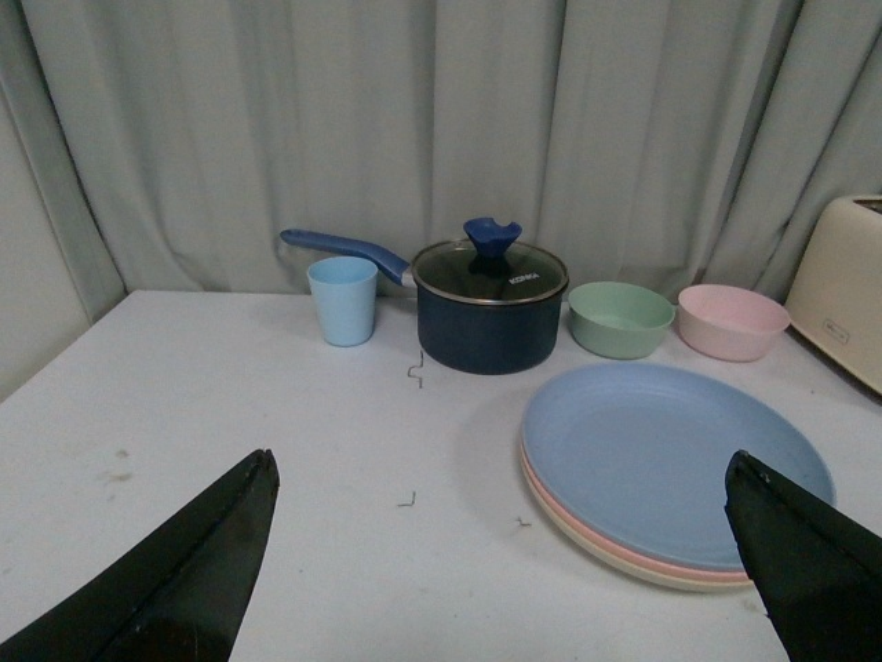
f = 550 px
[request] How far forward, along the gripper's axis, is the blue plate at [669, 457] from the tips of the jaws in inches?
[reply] 10.6 inches
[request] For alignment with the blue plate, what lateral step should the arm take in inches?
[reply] Right: 7.2 inches
